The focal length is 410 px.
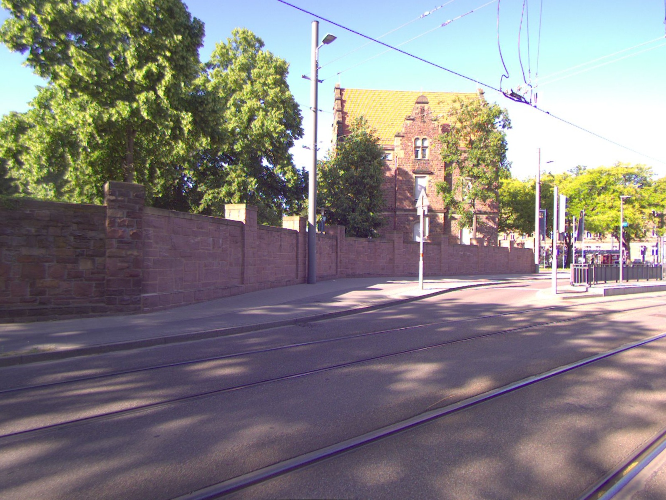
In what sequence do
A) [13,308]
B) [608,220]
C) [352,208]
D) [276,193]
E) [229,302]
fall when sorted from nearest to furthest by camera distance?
[13,308], [229,302], [352,208], [276,193], [608,220]

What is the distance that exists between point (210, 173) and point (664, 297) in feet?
113

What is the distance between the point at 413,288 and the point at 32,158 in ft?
49.3

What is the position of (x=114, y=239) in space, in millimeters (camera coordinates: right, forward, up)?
(-4681, 8573, 205)

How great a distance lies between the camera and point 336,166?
27212mm

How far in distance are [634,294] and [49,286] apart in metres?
20.0

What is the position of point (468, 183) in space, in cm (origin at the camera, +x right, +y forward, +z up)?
(1463, 4528, 696)

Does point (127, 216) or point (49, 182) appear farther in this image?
point (49, 182)

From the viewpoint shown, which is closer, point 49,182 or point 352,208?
point 49,182

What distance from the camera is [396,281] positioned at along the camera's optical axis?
18628 millimetres

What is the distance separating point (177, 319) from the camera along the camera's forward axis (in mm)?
7980

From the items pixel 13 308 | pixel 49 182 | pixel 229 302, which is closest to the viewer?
pixel 13 308

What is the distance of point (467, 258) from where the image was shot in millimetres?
30332

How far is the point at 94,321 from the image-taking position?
7695 millimetres

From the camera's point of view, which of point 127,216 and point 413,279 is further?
point 413,279

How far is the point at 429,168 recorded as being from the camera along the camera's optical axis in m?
44.1

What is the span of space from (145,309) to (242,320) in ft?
7.87

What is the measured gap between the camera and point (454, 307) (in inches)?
460

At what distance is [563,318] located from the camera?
33.2 ft

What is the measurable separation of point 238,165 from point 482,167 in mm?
27291

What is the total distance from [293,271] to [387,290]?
13.0ft

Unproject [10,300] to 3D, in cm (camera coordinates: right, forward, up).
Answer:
(-620, 762, -93)

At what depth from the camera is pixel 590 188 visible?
5151cm
